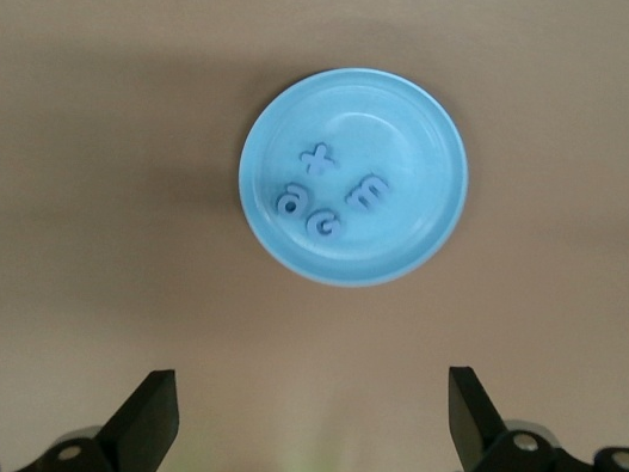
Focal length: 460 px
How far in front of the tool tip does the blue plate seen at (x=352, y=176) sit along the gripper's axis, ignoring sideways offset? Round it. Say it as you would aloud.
twenty-six centimetres
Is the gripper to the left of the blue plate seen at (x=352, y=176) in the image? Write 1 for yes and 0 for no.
1
